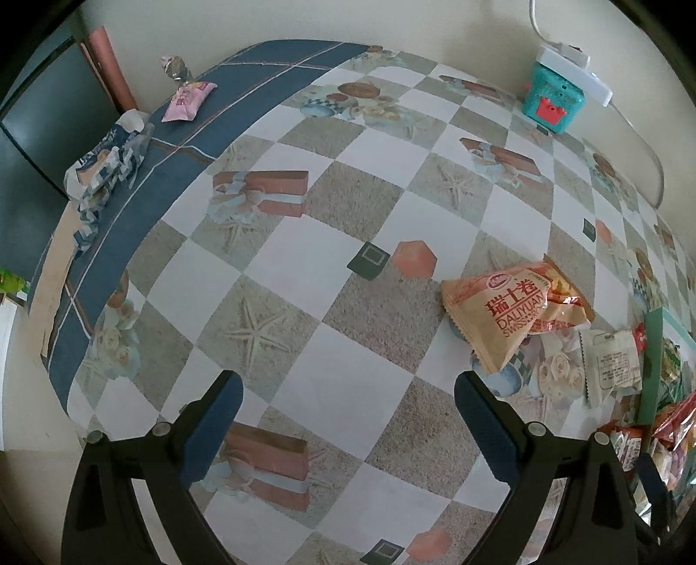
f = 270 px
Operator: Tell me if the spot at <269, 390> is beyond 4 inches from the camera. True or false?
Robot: True
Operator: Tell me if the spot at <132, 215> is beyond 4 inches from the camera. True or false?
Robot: True
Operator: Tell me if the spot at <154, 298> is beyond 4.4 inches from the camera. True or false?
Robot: True
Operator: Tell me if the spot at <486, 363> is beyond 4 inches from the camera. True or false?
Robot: True
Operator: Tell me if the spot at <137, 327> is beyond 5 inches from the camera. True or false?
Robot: True
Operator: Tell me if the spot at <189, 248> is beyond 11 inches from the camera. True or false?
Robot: False
